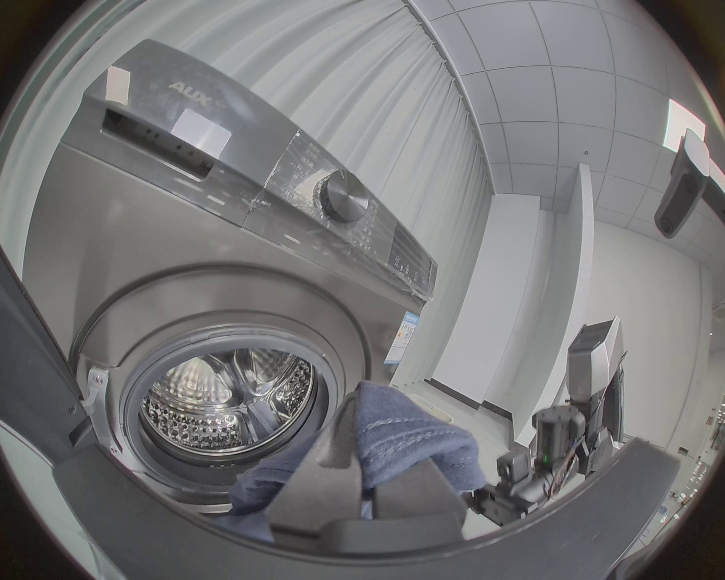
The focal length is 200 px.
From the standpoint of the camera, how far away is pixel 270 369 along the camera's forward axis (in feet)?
1.800

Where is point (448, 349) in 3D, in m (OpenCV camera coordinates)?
(1.102, 0.779, 2.292)

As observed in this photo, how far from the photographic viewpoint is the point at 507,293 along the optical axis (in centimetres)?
206.9

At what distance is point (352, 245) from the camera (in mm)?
235

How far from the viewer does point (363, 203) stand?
0.222 meters

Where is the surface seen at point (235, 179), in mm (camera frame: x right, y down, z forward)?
(-108, -93, 135)

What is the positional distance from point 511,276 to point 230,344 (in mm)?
2791

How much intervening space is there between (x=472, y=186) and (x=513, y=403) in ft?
8.502

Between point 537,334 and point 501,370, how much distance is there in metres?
0.636

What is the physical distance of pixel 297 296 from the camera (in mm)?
224

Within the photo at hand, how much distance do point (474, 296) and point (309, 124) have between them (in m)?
2.466

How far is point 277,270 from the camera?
192 mm

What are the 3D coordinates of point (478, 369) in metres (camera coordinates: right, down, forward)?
(1.392, 0.972, 2.014)

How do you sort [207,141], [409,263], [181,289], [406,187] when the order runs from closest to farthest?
1. [207,141]
2. [181,289]
3. [409,263]
4. [406,187]

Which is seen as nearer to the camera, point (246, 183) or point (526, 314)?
point (246, 183)

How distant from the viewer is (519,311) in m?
1.993

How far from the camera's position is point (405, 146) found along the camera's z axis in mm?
1027

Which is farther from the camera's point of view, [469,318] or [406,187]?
[469,318]

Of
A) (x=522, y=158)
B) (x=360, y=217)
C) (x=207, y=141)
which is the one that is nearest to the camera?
(x=207, y=141)

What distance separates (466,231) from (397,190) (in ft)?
4.135

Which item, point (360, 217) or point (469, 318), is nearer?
point (360, 217)

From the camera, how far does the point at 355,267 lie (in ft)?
0.841

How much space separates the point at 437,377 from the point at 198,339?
262.4 cm
